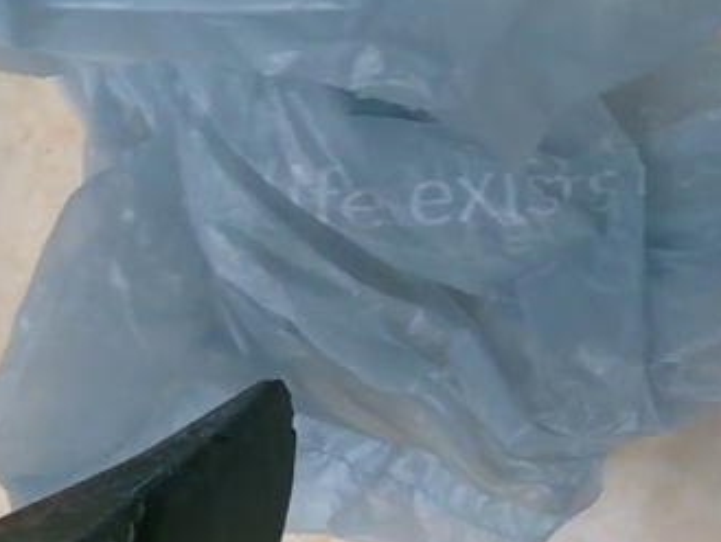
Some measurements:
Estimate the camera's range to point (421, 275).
18.8 centimeters.
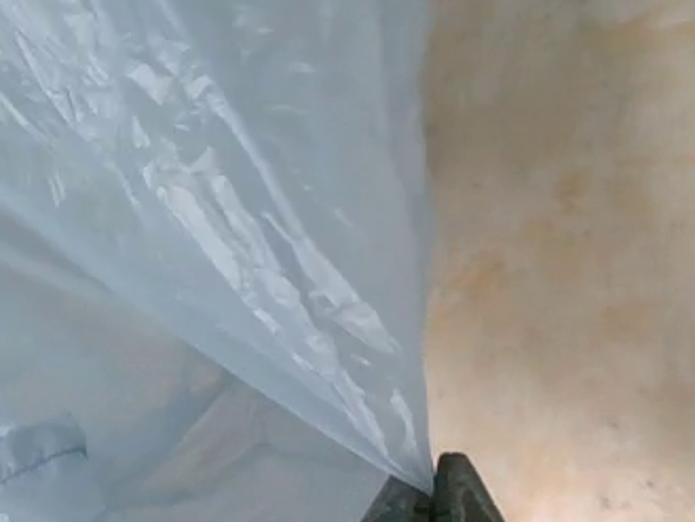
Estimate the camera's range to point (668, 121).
26.7 centimeters.
